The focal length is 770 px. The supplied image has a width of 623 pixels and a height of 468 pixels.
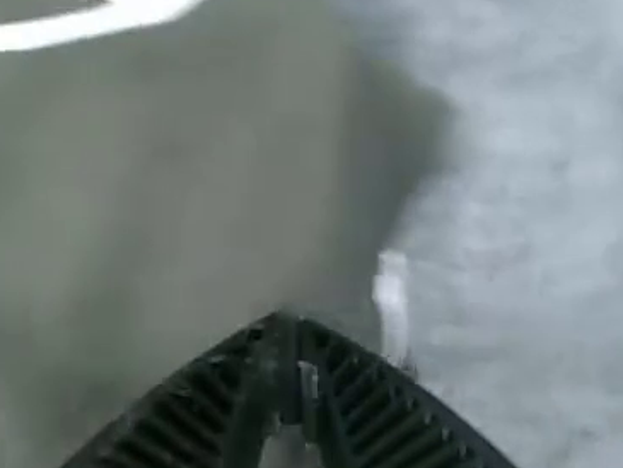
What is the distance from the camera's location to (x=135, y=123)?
0.467 feet

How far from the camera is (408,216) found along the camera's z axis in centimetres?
16.1

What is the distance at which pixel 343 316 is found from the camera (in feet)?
0.531

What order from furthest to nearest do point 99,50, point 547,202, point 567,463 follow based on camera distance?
1. point 567,463
2. point 547,202
3. point 99,50

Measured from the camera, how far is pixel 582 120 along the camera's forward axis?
0.156 meters

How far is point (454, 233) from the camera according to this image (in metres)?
0.163

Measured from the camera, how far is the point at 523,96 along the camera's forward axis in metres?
0.153

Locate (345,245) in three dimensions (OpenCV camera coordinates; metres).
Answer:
(0.007, 0.002, 0.154)

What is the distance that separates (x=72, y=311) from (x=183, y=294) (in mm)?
21

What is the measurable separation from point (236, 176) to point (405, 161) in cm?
3.5

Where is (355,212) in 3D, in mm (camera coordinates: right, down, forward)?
(9, -4, 153)

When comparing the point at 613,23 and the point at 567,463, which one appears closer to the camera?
the point at 613,23

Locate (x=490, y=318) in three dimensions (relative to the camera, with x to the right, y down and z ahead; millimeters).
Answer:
(40, 19, 171)

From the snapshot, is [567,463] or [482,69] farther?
[567,463]

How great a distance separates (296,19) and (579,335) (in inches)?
3.76

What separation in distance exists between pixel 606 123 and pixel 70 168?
0.347 ft

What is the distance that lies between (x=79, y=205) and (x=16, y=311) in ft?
0.082

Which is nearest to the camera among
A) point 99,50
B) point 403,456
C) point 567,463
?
point 403,456

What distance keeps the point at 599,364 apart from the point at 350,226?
0.072 m

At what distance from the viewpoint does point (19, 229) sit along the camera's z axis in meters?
0.147

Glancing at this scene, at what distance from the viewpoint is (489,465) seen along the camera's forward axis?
0.316ft

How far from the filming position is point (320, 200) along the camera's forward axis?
149mm

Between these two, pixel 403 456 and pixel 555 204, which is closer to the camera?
pixel 403 456
